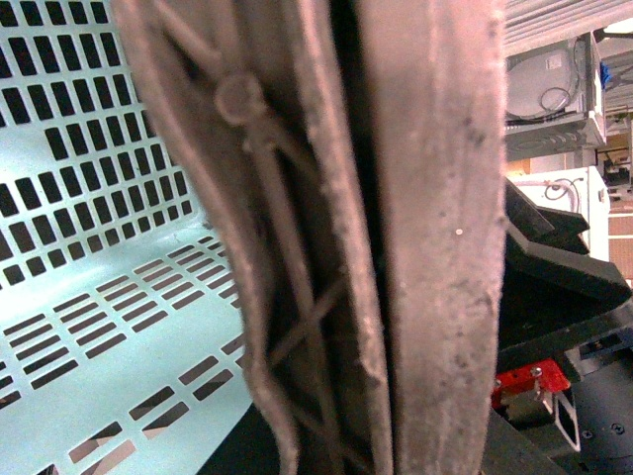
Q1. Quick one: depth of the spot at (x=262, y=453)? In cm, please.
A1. 5.8cm.

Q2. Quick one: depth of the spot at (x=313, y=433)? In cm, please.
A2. 6.5cm.

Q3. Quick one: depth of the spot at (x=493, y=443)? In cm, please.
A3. 6.1cm.

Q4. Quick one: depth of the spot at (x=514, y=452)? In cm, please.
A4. 5.9cm.

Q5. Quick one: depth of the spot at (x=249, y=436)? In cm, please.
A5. 6.1cm.

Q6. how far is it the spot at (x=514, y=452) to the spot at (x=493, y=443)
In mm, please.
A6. 3mm.

